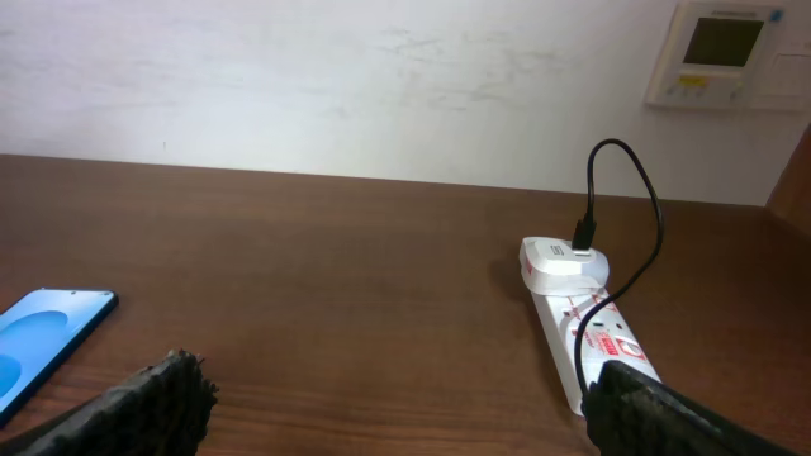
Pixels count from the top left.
Between the claim that the white adapter @ [564, 274] is further left than the phone @ [52, 318] and the claim that the phone @ [52, 318] is further left than the white adapter @ [564, 274], which is correct, the first claim or the second claim?
the second claim

To protect a centred gripper from the white adapter @ [564, 274], on which side should a bumper pad go, right or left?
right

